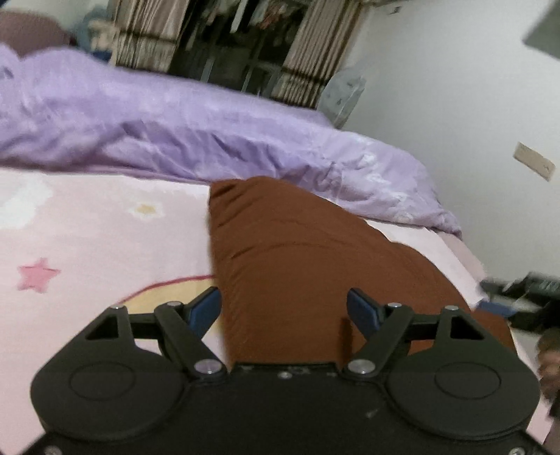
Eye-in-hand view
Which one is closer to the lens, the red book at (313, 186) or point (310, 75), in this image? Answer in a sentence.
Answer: This image doesn't seem to have a red book in it.
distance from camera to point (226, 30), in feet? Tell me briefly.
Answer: The image puts point (226, 30) at a depth of 7.8 ft.
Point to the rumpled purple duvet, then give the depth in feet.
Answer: (196, 133), 1.6 ft
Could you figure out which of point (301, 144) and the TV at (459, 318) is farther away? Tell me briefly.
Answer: I can't spot any TV.
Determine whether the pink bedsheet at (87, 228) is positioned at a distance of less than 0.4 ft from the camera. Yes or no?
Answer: No
